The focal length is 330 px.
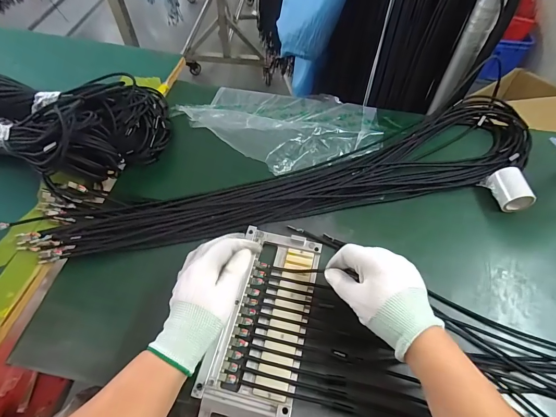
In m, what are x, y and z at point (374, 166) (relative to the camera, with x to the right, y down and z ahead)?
(0.148, -0.065, 0.510)

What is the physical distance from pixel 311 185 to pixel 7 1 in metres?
2.26

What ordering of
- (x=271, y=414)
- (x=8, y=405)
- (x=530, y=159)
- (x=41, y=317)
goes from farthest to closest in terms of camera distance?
1. (x=8, y=405)
2. (x=530, y=159)
3. (x=41, y=317)
4. (x=271, y=414)

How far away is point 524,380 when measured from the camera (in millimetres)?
347

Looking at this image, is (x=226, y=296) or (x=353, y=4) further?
(x=353, y=4)

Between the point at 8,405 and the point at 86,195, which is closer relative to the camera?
the point at 86,195

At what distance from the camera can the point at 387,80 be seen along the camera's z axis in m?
0.65

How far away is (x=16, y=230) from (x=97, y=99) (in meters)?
0.20

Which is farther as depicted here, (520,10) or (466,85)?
(520,10)

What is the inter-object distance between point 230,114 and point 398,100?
317 mm

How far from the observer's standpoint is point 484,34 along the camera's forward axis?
474 millimetres

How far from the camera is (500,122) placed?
56.4 cm

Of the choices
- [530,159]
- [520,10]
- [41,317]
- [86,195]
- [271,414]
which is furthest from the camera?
[520,10]

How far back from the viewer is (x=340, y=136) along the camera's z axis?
0.54 m

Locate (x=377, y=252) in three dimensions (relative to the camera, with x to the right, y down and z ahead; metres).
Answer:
(0.104, 0.046, 0.349)

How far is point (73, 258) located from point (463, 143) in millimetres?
597

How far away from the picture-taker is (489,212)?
1.580 feet

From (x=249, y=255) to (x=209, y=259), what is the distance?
0.146ft

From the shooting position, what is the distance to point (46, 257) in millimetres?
395

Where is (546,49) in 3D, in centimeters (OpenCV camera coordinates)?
(135.6, -80.0, 167.6)

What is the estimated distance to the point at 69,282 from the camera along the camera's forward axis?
0.41 metres

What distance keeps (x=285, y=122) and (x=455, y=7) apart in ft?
0.95

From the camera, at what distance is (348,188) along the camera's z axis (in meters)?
0.48
